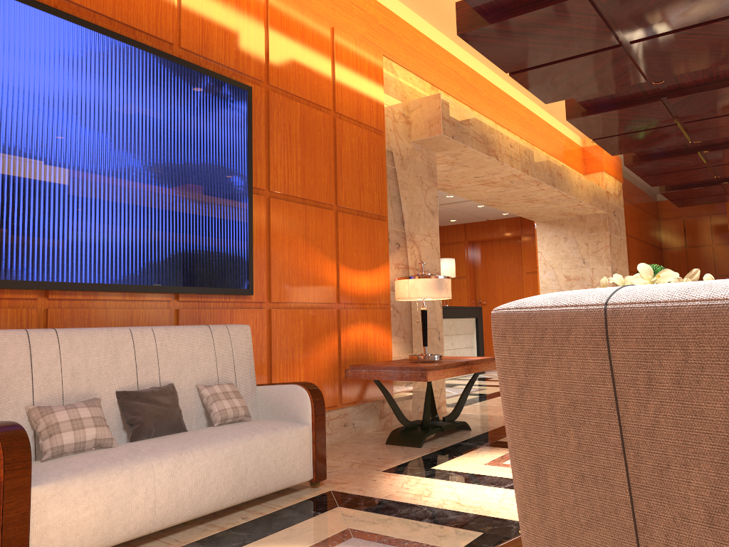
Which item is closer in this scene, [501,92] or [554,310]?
[554,310]

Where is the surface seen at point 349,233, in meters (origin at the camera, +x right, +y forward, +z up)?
(-0.13, 5.29, 0.13)

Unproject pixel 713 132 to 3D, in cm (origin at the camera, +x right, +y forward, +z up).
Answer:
(459, 830, 152)

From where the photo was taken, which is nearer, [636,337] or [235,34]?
[636,337]

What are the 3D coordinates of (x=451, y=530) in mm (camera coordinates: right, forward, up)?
(388, 2808, -1255)

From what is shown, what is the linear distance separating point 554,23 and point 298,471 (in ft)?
12.9

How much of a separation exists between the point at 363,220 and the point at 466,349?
18.6ft

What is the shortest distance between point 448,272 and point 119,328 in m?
7.88

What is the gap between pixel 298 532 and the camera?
2.83 m

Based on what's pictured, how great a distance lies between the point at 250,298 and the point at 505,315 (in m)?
3.55

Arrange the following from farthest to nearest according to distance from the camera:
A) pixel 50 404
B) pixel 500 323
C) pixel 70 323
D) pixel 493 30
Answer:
pixel 493 30
pixel 70 323
pixel 50 404
pixel 500 323

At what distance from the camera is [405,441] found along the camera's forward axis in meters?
4.75

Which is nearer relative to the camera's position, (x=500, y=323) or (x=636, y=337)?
(x=636, y=337)

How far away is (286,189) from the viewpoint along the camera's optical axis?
4.69 m

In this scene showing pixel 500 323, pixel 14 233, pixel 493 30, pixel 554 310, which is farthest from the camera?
pixel 493 30

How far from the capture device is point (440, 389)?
21.1 feet

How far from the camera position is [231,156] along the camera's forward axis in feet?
13.7

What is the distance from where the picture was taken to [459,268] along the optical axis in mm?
14223

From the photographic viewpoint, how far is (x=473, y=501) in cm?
325

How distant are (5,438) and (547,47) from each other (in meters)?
5.01

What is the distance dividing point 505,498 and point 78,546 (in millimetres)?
2034

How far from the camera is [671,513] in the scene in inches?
28.2

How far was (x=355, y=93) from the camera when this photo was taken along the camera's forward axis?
18.2 feet
